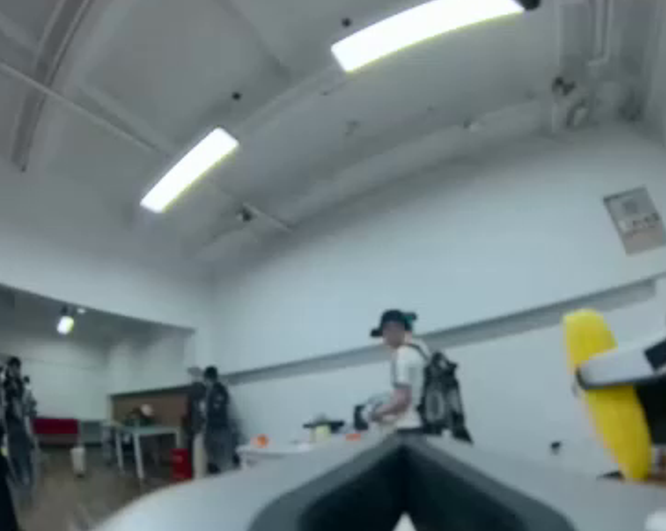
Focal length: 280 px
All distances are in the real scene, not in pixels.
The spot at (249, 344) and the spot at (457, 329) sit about 2.45 m from each other.
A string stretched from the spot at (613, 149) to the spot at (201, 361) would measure 5.26 m.
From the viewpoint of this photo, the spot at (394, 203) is 2.76 m away.
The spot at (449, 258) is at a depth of 2.25 m.
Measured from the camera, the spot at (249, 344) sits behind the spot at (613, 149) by 1.69 m.
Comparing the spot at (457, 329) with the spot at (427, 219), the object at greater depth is the spot at (427, 219).
